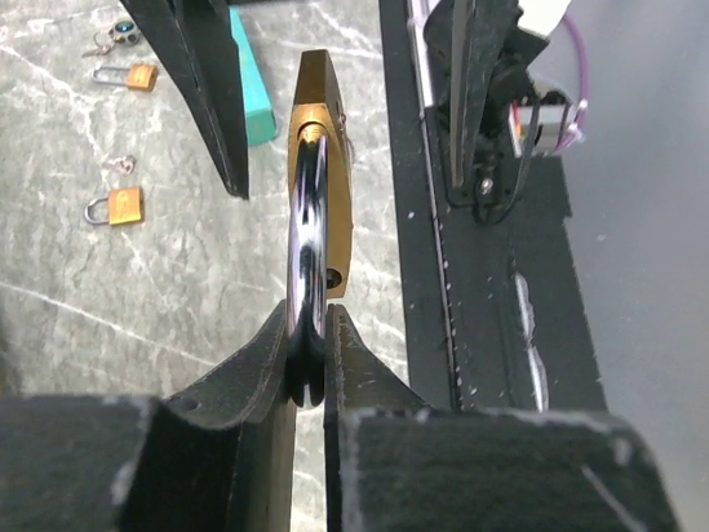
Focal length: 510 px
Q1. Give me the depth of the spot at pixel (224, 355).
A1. 436 millimetres

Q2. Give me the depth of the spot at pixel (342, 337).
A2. 112 millimetres

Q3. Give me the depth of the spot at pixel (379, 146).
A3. 505 millimetres

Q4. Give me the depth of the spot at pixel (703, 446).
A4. 401 millimetres

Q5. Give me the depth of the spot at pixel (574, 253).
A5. 457 millimetres

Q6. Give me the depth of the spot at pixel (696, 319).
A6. 435 millimetres

